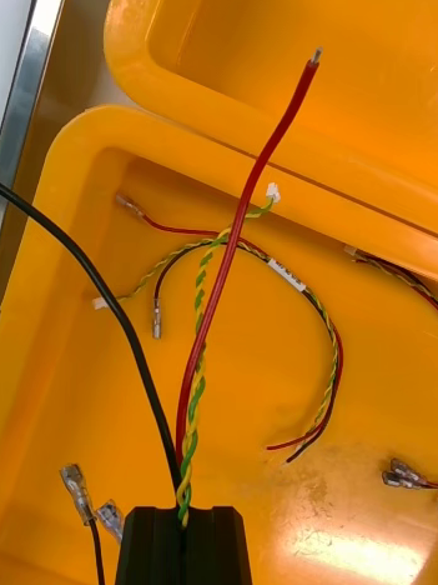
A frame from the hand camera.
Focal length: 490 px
Could you work out the distance between point (122, 456) and point (130, 478)? Answer in centimeters.

1.5

farther from camera: point (141, 58) than point (50, 114)? Yes or no?

no

Check whether the distance from the camera to point (184, 228) is below 10 cm. Yes or no?

no

Find the distance between point (11, 9) and the camera. Answer in centimeters.

21.9

Range to point (130, 478)? Answer in centimeters.

29.4

What depth would a depth sensor at the camera report for point (169, 149)? Answer in centimeters.

17.7

